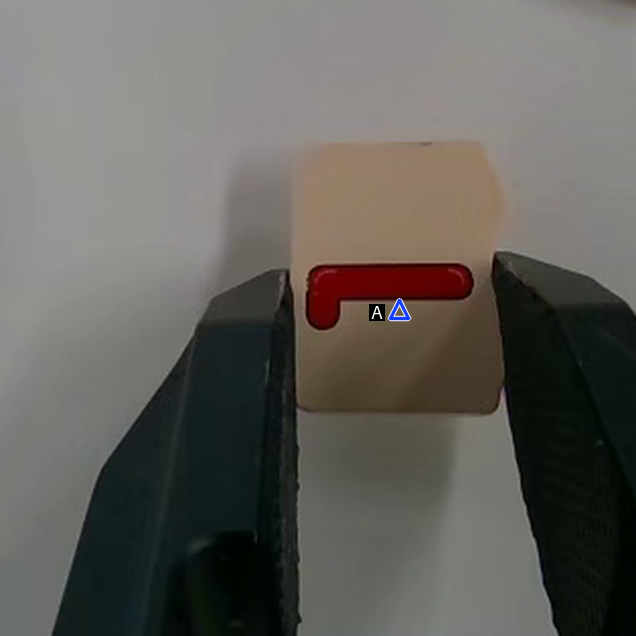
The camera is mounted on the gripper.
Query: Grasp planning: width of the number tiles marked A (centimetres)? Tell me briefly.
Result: The span of the number tiles marked A from edge to edge is 2.4 centimetres.
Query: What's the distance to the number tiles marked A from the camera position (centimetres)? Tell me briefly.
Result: The camera sees the number tiles marked A at a depth of 9.8 centimetres.
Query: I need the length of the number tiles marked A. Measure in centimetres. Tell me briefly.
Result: Measured along its longest side, the number tiles marked A is about 3.5 centimetres.
